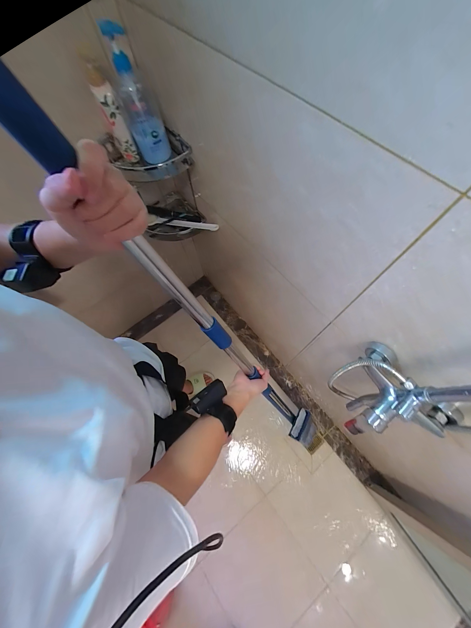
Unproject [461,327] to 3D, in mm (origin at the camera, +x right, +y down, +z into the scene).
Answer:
(335, 20, 339)

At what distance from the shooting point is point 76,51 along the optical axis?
1.372 feet

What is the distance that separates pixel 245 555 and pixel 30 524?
4.171 feet

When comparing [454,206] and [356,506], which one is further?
[356,506]

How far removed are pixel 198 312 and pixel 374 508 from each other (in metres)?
1.259

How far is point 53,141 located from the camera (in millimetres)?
172

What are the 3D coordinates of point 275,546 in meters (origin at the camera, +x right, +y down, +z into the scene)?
(0.179, 1.038, 1.017)

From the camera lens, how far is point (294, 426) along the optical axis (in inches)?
33.38

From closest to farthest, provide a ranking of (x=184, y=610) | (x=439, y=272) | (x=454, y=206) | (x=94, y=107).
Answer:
(x=454, y=206) < (x=439, y=272) < (x=94, y=107) < (x=184, y=610)

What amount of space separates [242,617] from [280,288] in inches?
53.03

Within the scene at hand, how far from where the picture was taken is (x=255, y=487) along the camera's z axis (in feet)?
3.564

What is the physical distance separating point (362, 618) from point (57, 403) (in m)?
1.514

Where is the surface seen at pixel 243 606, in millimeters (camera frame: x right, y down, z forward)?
(33, 1219, 950)

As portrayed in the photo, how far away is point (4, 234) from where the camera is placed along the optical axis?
278 millimetres

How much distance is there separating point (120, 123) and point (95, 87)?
0.225 ft

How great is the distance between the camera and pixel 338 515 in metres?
1.033

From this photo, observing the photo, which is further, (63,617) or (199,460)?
(199,460)

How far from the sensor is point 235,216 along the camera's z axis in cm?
71.0

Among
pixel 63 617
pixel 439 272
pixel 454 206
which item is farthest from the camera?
pixel 439 272

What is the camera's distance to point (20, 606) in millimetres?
128

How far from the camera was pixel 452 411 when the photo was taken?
43.6 cm

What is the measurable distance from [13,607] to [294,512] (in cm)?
124.8
